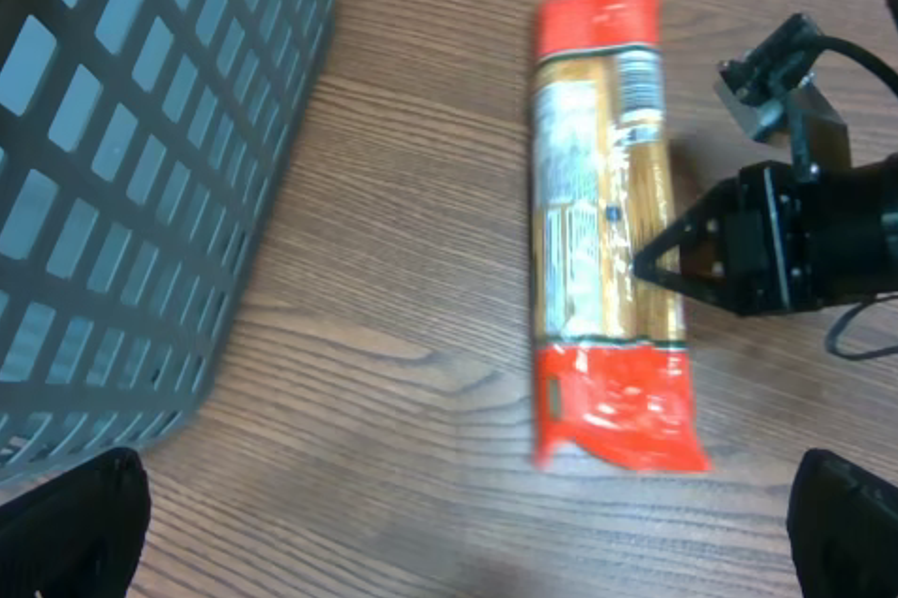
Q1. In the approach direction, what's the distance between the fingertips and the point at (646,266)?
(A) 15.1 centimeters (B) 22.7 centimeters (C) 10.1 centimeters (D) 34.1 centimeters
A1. (B)

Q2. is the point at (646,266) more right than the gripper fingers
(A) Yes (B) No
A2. (A)

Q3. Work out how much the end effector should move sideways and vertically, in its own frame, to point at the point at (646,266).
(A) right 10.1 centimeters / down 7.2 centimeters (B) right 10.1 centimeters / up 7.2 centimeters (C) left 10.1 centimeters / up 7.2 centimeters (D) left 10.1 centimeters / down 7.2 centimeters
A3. (A)

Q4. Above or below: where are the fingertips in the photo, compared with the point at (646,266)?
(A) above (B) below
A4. (B)

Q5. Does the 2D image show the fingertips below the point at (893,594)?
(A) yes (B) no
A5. (B)

